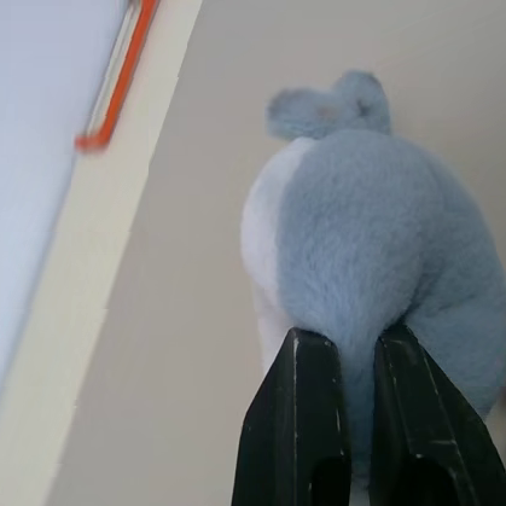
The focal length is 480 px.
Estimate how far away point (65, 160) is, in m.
0.531
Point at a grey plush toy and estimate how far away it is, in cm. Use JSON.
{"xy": [366, 238], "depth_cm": 8.4}
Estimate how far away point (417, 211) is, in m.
0.088
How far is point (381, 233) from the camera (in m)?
0.085
